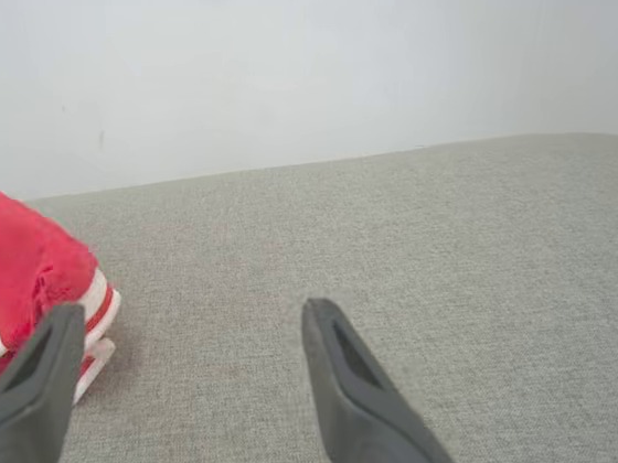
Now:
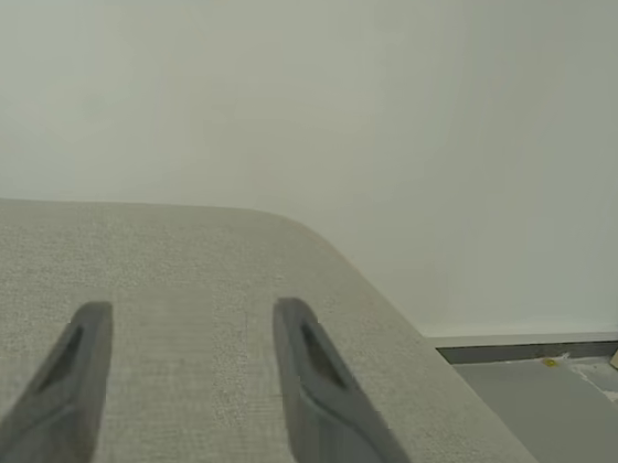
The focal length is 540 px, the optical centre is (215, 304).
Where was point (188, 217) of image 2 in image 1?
[502, 152]
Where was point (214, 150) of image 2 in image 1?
[487, 79]
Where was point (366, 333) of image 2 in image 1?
out of view
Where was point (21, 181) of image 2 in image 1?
[282, 158]
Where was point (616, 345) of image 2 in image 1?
out of view
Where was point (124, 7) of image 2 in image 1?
out of view
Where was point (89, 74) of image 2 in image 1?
[344, 28]
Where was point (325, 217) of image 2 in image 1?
out of view
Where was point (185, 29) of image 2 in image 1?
out of view
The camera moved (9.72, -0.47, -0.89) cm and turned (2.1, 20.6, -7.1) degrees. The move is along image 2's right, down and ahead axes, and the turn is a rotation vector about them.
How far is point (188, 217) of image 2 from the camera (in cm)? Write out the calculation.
Match in image 1: (502, 152)
Lens distortion: small
With the camera's turn undone = (502, 152) rotated by (-2.1, -20.6, 7.1) degrees = (297, 210)
Parallax in x = 297 - 188 = 109 px
Pixels from centre = 297 - 215 = 82 px
Depth = (focal length * move right - pixels from centre * move ahead) / parallax = (540 * 9.72 - 82 * (-0.89)) / 109 = (5248.8 - (-72.98)) / 109 = 5321.78 / 109 = 48.8 cm
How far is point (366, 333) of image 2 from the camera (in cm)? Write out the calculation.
Match in image 1: out of view, so can't triangulate
Depth ≈ 37.4 cm
